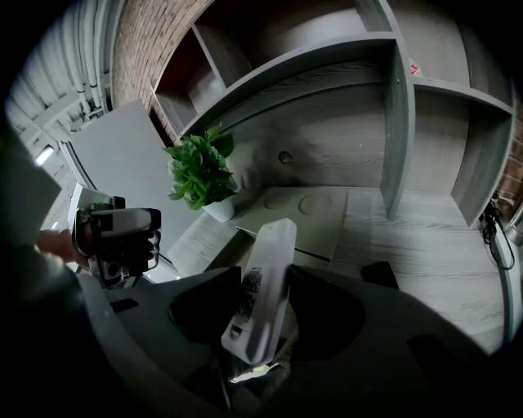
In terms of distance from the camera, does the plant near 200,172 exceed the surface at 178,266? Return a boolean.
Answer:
False
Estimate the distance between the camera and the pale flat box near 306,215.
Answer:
264 mm.
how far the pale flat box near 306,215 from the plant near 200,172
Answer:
258 mm.
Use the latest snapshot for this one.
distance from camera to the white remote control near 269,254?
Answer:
102 mm.
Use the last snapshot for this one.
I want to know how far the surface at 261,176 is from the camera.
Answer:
511 mm.
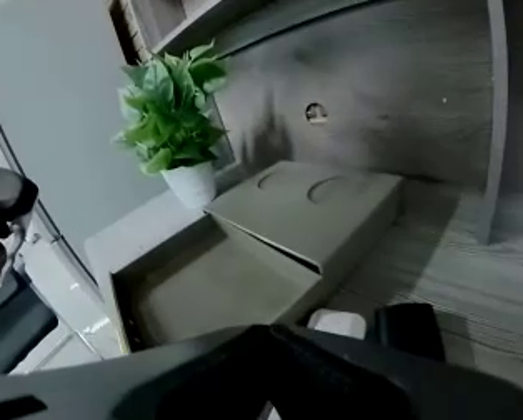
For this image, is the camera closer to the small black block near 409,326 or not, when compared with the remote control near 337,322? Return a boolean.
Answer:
True
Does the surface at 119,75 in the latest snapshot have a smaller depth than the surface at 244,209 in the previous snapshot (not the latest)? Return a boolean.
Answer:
False
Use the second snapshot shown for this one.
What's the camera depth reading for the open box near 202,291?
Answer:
299 mm.
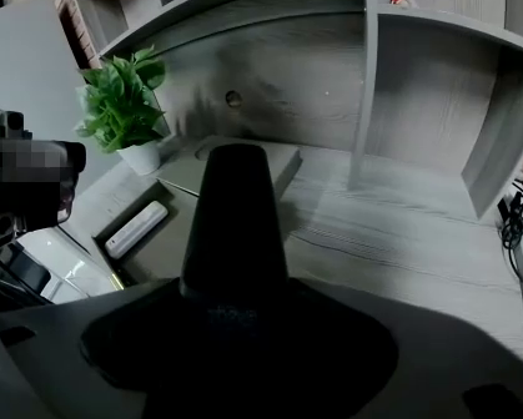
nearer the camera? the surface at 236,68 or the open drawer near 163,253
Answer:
The open drawer near 163,253.
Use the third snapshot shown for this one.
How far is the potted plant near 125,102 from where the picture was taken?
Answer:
265 mm.
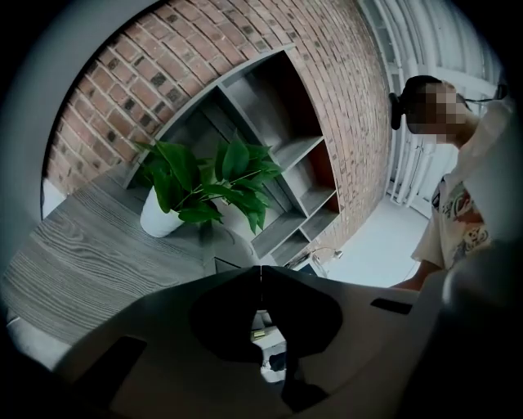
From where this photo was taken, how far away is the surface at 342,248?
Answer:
1725 mm.
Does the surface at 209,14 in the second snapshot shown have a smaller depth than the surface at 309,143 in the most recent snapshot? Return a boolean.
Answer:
True
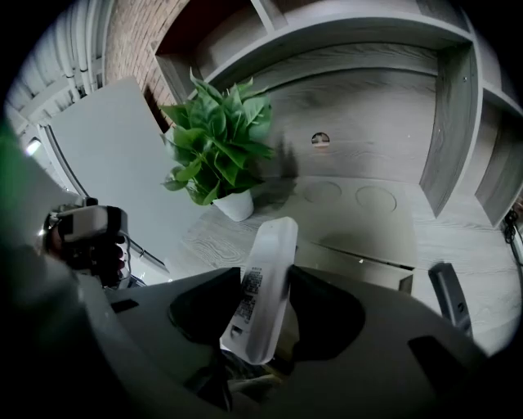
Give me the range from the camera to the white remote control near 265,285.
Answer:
87 mm.
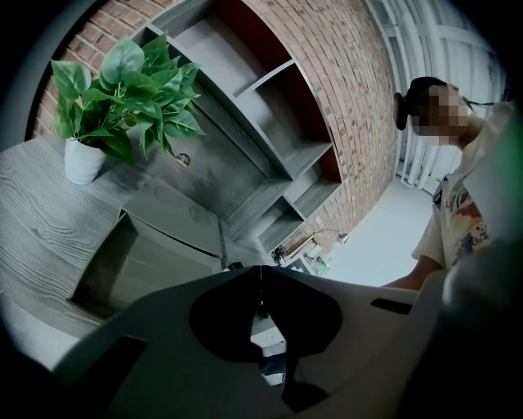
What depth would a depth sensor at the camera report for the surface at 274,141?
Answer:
458 mm.
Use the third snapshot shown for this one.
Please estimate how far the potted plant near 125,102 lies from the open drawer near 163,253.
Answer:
290 mm.
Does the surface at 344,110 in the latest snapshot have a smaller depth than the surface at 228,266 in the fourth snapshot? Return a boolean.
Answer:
False
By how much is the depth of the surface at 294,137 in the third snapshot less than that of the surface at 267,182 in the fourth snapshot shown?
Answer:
87 mm.
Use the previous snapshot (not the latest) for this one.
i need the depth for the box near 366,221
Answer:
164 mm.
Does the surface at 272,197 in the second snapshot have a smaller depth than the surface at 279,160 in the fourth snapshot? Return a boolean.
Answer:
True
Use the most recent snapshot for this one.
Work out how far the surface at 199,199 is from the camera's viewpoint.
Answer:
470 mm.
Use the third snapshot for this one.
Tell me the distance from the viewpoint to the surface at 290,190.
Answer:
350 mm.
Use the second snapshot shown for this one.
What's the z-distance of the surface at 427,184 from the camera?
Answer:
354 mm.
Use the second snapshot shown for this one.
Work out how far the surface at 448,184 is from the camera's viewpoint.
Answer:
336 mm.
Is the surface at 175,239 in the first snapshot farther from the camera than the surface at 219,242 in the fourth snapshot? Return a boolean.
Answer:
True
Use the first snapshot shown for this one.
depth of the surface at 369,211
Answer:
254 mm.
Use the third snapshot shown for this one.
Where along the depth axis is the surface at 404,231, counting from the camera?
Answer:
263 mm.
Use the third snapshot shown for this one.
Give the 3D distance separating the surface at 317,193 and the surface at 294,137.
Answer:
183 mm.
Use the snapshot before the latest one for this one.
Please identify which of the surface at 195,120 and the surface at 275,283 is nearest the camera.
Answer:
The surface at 275,283.
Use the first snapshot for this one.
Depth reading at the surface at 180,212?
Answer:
773 mm.
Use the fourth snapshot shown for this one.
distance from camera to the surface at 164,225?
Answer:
214 mm.
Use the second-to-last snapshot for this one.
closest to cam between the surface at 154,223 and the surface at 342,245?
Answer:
The surface at 342,245.
